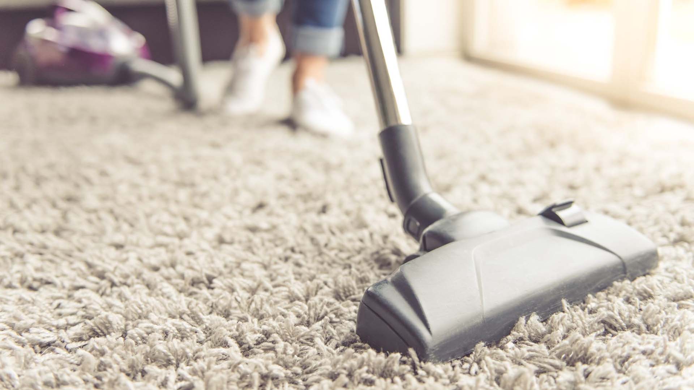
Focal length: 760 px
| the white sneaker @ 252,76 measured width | 0.09 meters |
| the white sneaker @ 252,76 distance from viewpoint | 1.69 meters |
